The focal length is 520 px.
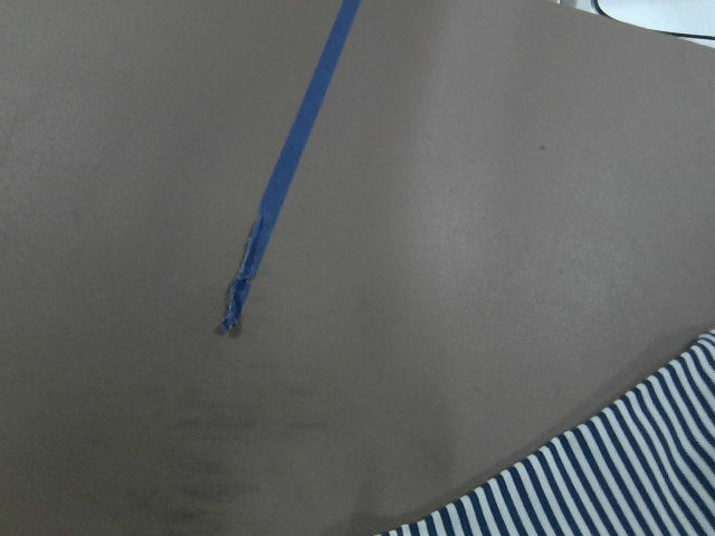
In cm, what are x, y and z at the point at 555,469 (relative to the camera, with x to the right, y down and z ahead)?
(7.7, 7.7, 20.1)

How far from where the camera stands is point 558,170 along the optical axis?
265 millimetres

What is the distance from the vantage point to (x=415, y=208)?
247 millimetres

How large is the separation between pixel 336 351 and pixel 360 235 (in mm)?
56

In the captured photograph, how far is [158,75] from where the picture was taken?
26.4 centimetres

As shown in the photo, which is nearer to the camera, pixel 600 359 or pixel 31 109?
pixel 600 359

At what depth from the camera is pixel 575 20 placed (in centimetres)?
31.6

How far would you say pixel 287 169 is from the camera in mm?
248

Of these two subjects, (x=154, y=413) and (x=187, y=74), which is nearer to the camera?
(x=154, y=413)

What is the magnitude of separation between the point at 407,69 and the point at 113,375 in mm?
211

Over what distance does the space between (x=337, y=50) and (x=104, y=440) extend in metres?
0.22

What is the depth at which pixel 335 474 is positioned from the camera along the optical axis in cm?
19.3

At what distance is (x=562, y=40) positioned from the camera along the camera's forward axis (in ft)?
1.01

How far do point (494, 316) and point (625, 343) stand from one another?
59 millimetres

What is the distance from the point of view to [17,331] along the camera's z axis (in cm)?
20.3

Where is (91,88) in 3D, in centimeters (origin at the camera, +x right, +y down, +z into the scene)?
(-13.2, -9.0, 25.6)

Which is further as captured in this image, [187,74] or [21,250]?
[187,74]

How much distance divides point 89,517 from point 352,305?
123mm

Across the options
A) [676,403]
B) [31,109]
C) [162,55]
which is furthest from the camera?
[162,55]

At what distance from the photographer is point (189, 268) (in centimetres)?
22.1

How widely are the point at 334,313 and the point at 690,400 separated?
15.4 cm

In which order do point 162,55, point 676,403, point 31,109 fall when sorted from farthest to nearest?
point 162,55 → point 31,109 → point 676,403

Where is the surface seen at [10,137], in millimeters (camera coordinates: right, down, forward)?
(-161, -62, 240)
